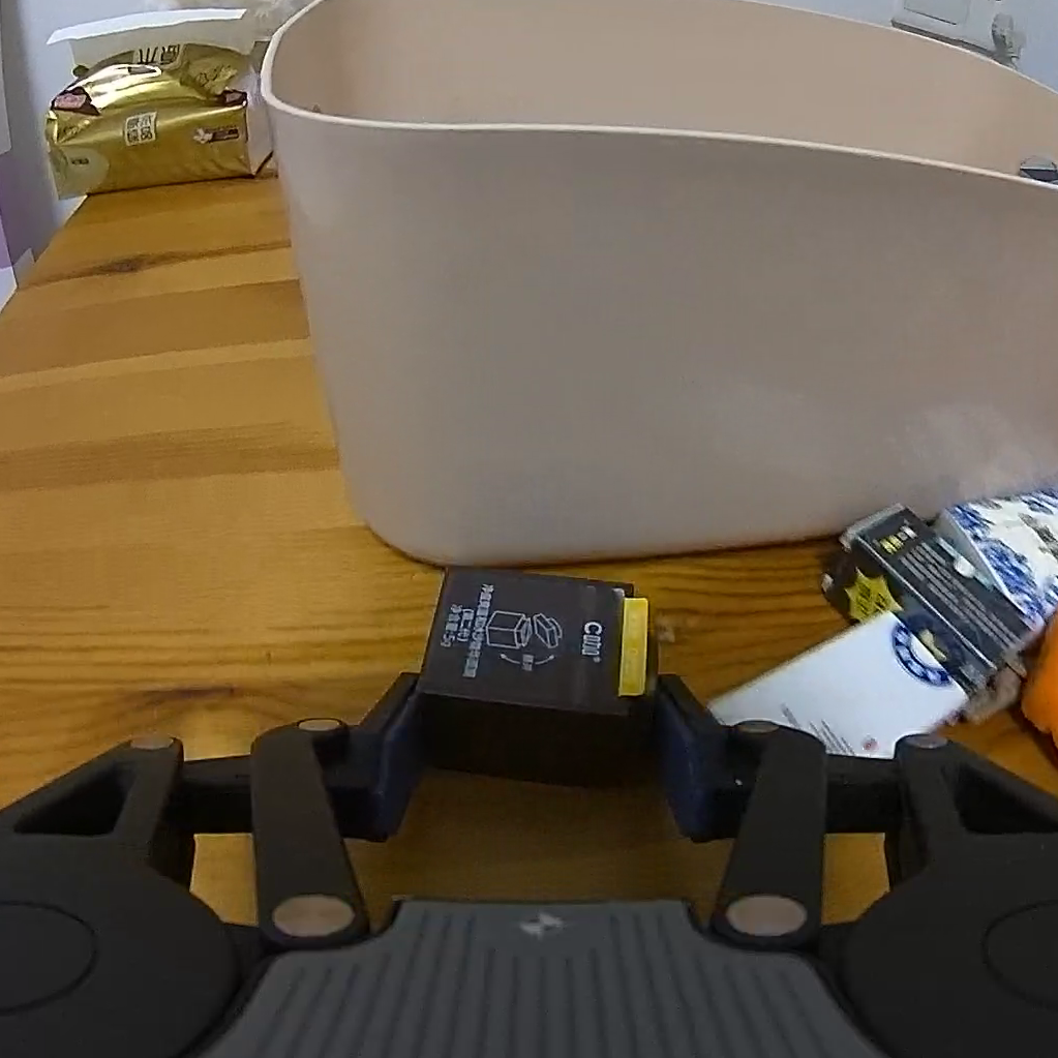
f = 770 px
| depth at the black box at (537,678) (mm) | 133 |
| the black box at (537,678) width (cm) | 4.1 |
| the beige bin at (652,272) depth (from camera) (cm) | 12.8 |
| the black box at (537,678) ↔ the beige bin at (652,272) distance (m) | 0.073 |
